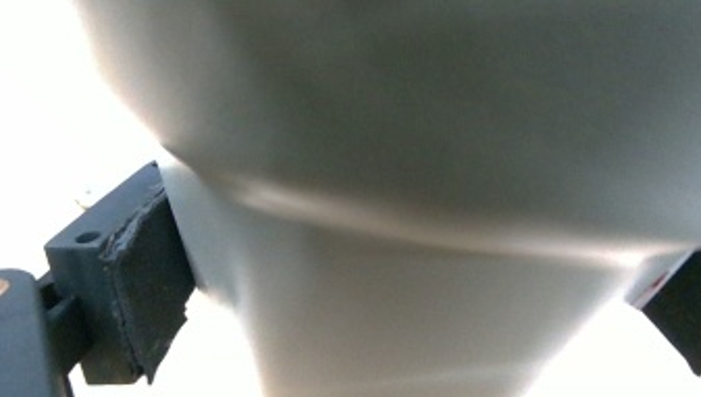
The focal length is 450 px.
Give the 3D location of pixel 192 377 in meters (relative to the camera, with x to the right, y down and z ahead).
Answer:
(-0.041, 0.047, 0.121)

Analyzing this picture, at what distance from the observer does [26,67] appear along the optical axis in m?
0.275

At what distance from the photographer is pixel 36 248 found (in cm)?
16.9

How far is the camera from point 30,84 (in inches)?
10.27

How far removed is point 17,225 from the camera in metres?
0.177

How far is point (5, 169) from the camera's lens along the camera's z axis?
201mm

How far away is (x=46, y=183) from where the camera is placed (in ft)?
0.644

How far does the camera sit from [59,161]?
0.208 metres

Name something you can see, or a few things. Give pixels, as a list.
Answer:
- cup (423, 246)

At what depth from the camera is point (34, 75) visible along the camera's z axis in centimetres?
26.8

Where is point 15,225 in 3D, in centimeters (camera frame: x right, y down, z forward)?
(-12.6, 1.0, 17.7)
